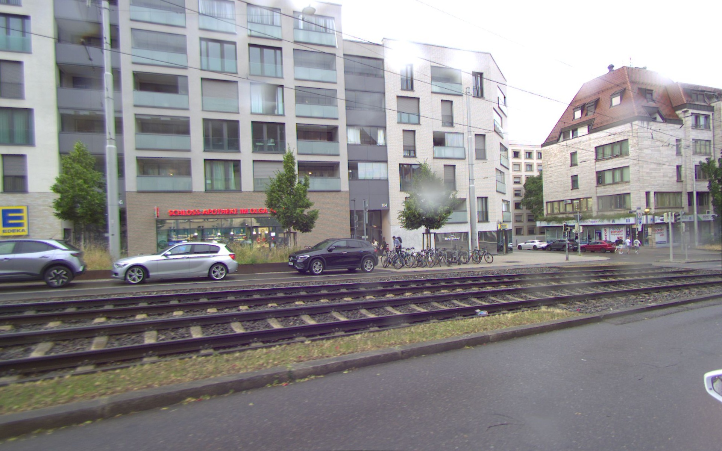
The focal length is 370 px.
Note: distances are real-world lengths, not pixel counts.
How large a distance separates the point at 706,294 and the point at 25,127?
34333 millimetres

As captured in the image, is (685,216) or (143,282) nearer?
(143,282)

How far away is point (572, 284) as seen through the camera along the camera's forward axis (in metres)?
11.9

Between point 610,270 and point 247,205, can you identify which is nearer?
point 610,270

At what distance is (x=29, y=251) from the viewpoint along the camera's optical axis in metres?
11.6

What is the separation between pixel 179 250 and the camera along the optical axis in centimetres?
1364

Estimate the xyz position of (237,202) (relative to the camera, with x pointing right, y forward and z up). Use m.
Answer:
(-9.48, 27.77, 1.83)

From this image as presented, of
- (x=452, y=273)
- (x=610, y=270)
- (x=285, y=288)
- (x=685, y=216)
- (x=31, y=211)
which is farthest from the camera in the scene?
(x=685, y=216)

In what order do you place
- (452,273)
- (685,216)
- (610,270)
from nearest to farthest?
(452,273) < (610,270) < (685,216)

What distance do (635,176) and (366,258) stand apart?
137 ft

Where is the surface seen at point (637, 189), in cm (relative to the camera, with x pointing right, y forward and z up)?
(3247, 4385, 439)

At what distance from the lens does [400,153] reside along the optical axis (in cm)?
3237

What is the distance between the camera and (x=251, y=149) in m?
28.4

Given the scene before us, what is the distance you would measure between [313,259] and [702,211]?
54.3 metres

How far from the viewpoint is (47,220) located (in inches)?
939

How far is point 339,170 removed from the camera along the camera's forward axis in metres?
30.5

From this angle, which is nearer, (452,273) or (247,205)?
(452,273)

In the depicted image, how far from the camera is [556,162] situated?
177 feet

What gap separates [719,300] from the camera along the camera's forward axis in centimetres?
842

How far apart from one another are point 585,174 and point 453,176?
1047 inches

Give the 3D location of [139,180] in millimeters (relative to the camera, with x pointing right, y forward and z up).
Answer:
(-15507, 25623, 3147)

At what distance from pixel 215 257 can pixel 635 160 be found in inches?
1918

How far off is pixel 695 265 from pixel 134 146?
34.6 meters
